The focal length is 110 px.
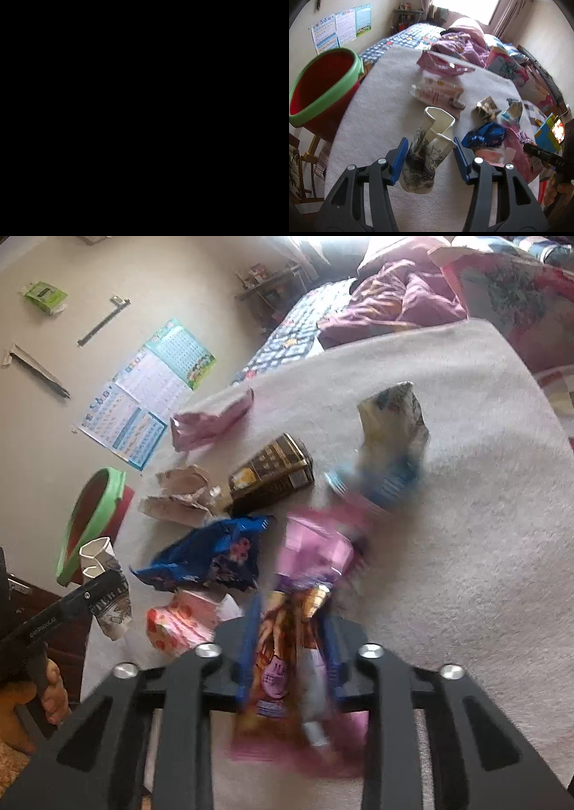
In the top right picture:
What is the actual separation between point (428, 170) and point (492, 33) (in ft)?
9.833

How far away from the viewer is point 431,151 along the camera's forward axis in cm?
9.0

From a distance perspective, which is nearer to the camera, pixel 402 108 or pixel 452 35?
pixel 402 108

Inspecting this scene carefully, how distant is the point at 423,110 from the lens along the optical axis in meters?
0.204

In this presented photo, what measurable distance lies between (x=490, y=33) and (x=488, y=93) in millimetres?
2789

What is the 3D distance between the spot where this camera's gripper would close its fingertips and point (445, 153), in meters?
0.044

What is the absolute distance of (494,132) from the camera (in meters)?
0.177

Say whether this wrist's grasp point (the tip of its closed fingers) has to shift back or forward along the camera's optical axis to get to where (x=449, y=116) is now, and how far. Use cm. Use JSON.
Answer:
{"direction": "back", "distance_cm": 1.9}

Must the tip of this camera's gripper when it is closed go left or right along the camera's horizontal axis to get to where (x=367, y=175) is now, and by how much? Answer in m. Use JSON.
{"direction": "left", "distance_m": 0.046}

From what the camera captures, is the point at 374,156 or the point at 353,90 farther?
the point at 353,90

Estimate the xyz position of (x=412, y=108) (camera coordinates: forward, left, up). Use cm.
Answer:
(20.2, 3.4, 0.6)

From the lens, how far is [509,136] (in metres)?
0.189

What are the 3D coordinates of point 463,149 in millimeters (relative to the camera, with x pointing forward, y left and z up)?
(91, -29, -33)

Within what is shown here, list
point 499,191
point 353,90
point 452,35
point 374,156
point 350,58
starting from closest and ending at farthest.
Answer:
point 499,191
point 374,156
point 353,90
point 350,58
point 452,35

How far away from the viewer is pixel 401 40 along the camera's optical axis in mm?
1042

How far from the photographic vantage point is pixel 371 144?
14.8 cm

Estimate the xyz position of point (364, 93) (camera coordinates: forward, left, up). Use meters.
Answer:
(0.193, 0.137, 0.039)

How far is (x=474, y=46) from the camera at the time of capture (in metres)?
1.064

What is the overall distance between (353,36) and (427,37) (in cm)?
121.8

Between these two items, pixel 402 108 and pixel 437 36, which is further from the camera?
pixel 437 36

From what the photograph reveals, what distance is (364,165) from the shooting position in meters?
0.128

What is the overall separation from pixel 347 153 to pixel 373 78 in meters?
0.168

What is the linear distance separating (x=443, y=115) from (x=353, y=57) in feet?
0.833

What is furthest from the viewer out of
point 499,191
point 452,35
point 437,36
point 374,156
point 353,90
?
point 437,36

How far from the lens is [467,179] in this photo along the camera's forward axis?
6.3 centimetres

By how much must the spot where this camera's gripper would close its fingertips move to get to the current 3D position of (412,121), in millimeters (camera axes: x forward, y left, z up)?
(57, 31, 19)

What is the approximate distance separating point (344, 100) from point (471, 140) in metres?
0.229
